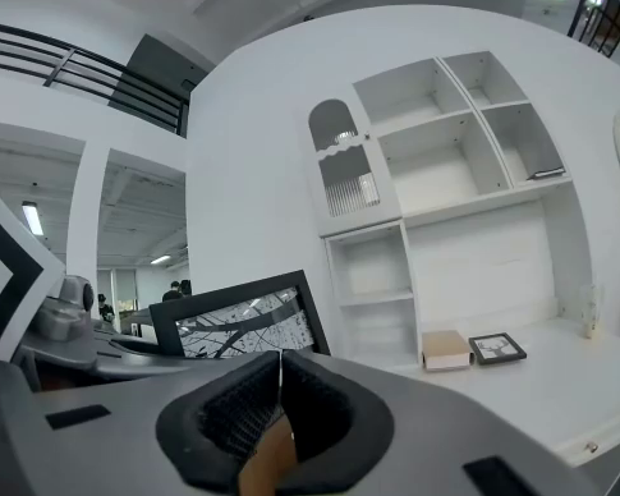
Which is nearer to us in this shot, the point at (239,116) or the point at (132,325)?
The point at (132,325)
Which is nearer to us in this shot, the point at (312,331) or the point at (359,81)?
The point at (312,331)
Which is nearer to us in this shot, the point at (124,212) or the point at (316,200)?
The point at (316,200)
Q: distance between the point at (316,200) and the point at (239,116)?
Approx. 128.1 cm
